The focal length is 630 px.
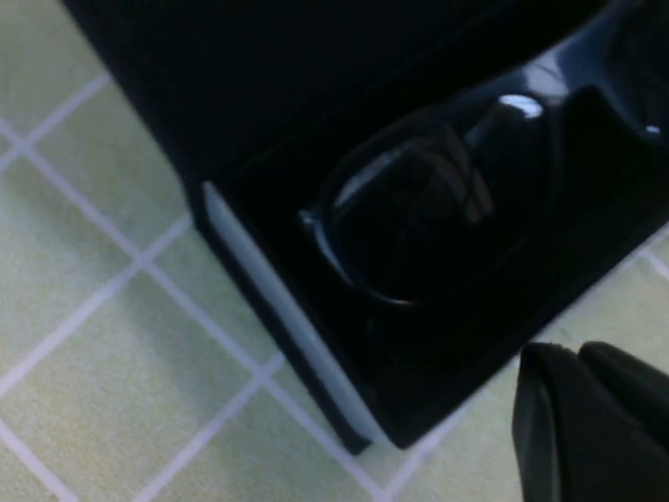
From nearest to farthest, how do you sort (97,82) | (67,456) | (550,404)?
1. (550,404)
2. (67,456)
3. (97,82)

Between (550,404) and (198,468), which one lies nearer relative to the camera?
(550,404)

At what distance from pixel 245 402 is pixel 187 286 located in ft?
0.112

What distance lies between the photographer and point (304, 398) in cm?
16.5

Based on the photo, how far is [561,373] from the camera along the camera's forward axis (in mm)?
98

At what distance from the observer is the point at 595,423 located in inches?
3.33

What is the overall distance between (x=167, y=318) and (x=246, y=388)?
0.027m

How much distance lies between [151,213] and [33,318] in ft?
0.129

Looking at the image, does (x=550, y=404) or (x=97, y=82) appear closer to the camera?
(x=550, y=404)

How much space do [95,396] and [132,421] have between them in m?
0.011

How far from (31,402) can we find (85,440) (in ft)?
0.053

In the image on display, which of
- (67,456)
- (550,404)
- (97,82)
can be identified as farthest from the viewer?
(97,82)

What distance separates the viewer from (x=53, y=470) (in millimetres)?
153

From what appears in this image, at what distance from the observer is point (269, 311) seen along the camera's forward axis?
0.165 m

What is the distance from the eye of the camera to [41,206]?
0.550 feet

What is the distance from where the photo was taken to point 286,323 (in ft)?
0.514

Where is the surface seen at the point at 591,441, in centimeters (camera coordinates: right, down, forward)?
(3.3, 2.3, 8.0)

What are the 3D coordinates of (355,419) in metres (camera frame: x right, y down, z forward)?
(0.006, 0.038, 0.151)

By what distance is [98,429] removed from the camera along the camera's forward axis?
6.16 inches

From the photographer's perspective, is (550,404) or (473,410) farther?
(473,410)

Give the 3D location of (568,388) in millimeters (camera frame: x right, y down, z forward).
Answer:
(35, 19, 93)

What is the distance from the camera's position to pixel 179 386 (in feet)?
0.530
